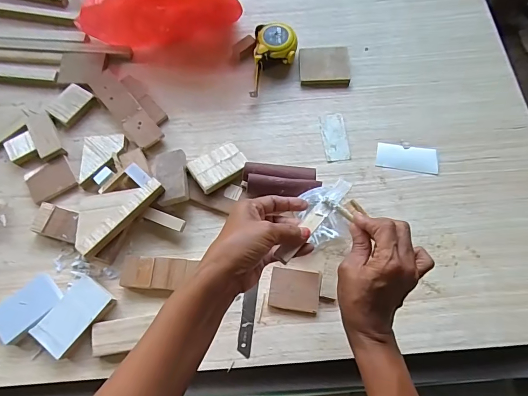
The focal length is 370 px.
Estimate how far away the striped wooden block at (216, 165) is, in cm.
54.1
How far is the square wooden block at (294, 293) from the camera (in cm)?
48.1
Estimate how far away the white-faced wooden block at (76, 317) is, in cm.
46.6
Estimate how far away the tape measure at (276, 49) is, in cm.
59.7
